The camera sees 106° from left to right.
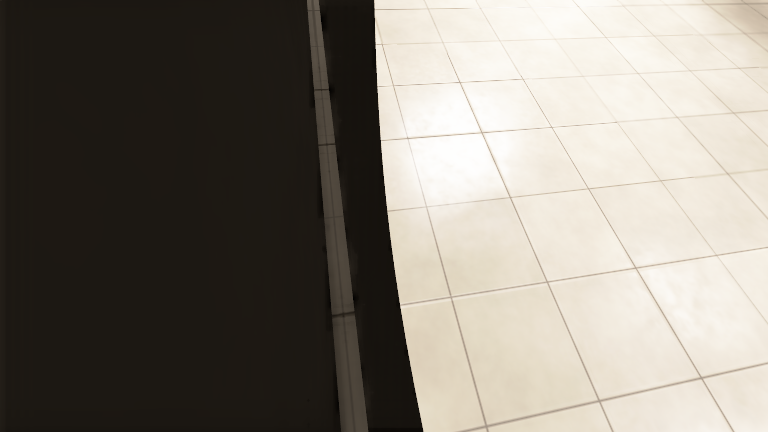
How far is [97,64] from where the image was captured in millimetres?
75

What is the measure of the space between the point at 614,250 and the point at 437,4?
4.902ft

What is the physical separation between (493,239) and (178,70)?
3.028 ft

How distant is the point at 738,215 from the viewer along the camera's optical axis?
40.82 inches

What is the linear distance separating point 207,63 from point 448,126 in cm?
110.0

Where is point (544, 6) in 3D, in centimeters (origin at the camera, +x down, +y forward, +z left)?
(-119.0, 167.4, -91.2)

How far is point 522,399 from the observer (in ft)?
2.350

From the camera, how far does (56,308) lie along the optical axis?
0.189 feet

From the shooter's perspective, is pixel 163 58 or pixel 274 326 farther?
pixel 274 326

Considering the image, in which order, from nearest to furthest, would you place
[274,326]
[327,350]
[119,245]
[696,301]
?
[119,245] < [274,326] < [327,350] < [696,301]

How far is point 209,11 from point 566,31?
6.430ft

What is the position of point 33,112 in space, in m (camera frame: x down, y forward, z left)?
(-0.020, 0.057, 0.068)

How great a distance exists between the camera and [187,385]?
0.321 feet

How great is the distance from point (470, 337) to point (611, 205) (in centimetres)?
70.7

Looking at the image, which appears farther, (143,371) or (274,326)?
(274,326)

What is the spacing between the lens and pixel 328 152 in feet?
3.445

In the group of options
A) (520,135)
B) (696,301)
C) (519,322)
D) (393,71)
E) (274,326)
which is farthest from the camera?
(393,71)

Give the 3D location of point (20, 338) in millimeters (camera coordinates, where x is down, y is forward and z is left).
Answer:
(21, 51, 63)

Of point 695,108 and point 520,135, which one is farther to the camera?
point 695,108

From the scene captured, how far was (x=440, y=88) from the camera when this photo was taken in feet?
4.143

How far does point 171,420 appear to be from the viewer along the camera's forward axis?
0.288ft

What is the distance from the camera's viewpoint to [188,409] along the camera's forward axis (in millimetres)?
97

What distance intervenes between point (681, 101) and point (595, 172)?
710mm
